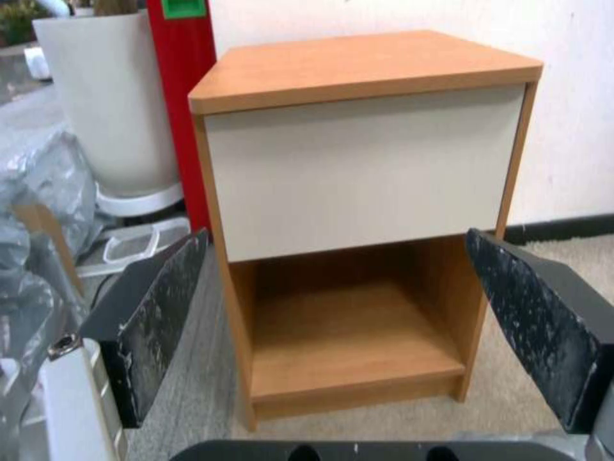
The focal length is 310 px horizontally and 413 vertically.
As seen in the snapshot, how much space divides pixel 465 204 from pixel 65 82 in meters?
0.986

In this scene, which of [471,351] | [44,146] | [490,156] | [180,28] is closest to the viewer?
[490,156]

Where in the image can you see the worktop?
(365, 64)

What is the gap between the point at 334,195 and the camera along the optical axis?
0.379 metres

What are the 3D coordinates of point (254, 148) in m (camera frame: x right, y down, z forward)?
(-0.058, -0.069, 0.347)

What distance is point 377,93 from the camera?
322 millimetres

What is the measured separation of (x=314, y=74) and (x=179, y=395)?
0.518 m

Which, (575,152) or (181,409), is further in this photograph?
(575,152)

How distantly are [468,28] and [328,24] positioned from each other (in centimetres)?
29.6

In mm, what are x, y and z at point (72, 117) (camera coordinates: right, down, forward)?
(-657, -240, 869)

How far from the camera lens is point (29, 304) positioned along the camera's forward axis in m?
0.569

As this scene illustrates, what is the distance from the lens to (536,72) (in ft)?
1.075

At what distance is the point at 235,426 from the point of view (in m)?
0.556

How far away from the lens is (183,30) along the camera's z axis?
73.0 centimetres

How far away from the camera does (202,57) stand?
2.462 feet

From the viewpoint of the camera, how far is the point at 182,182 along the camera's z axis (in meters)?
0.864

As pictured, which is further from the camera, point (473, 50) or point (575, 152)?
point (575, 152)

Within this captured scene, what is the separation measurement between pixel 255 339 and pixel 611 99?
917 mm
